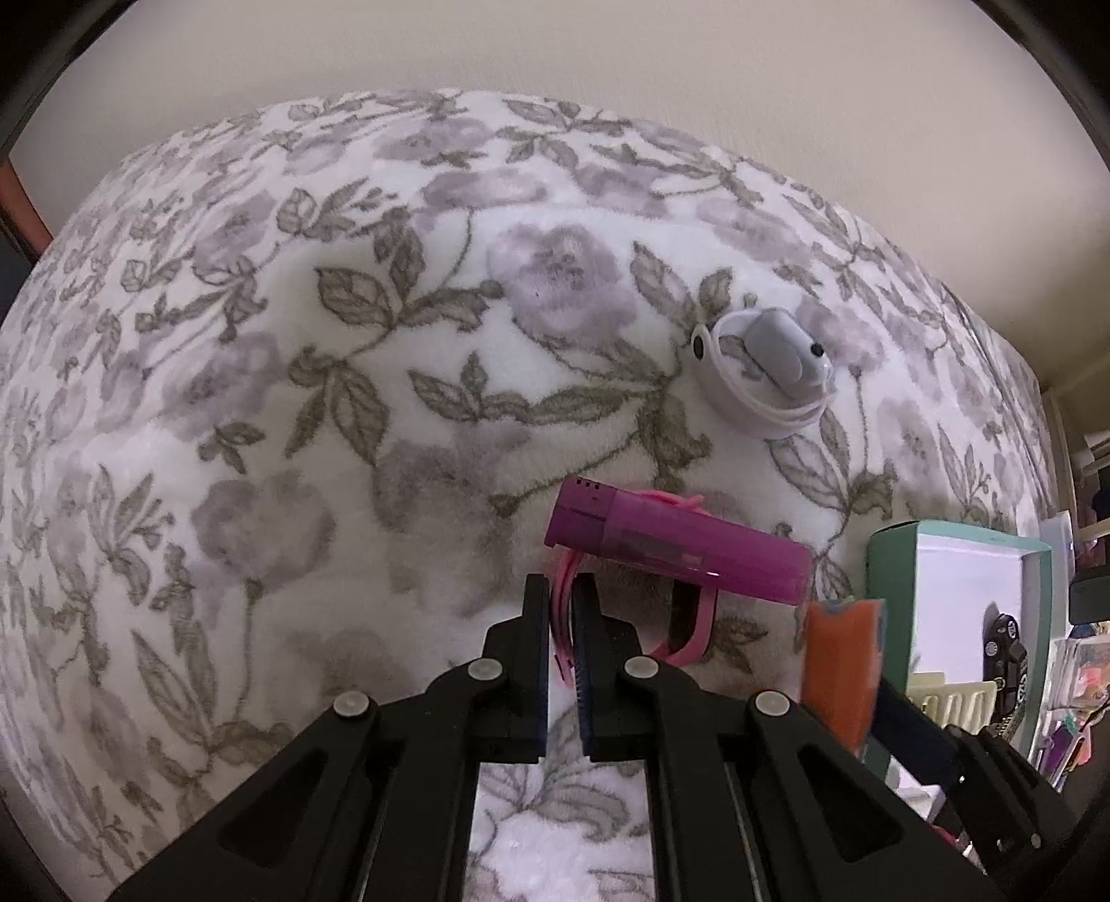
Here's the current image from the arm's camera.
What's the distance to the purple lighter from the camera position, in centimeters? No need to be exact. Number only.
11

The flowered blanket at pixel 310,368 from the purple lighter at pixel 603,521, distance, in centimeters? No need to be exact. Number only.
13

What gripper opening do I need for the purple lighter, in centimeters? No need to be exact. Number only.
2

